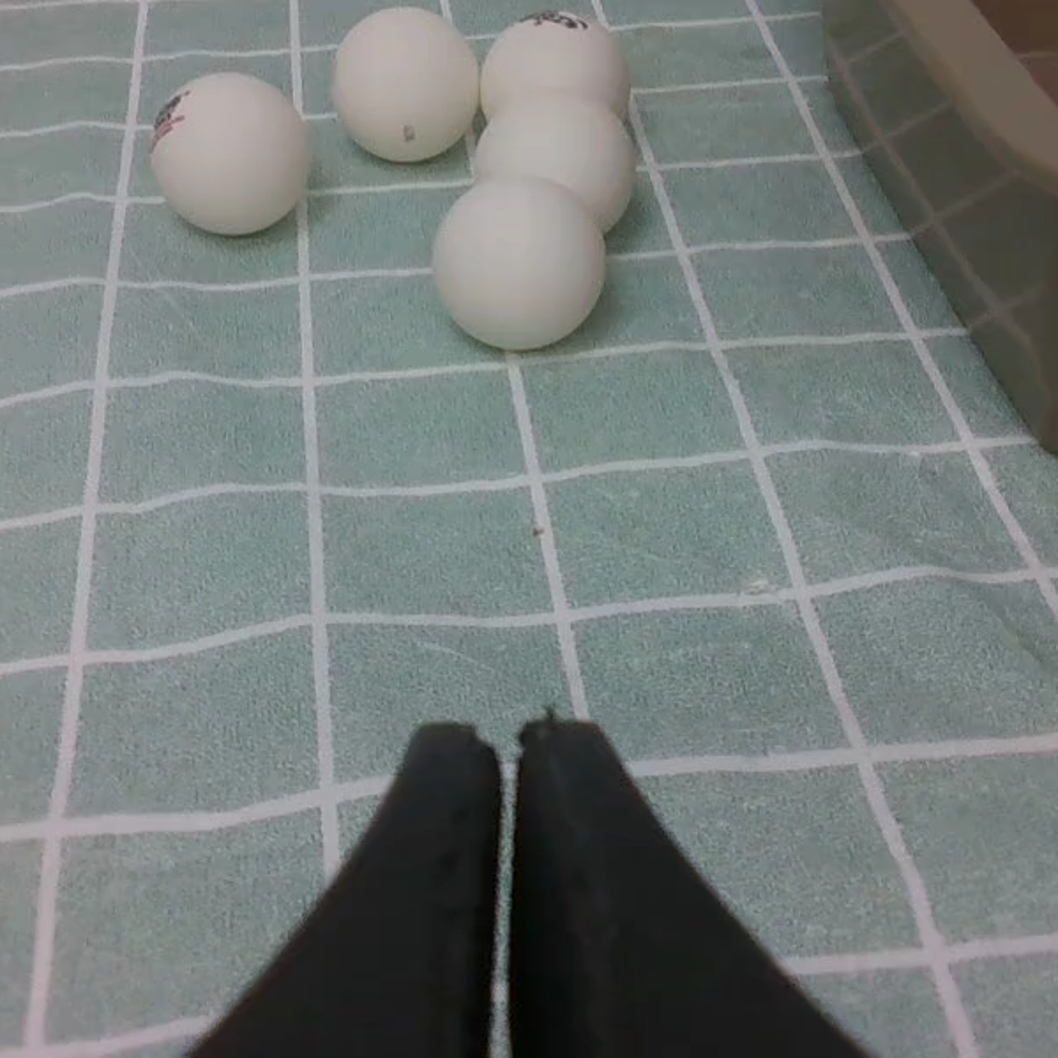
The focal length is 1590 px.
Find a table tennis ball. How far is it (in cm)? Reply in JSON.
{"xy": [405, 75], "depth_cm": 40.7}
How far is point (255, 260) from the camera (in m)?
0.397
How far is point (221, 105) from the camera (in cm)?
38.6
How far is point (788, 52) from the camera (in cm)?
47.5
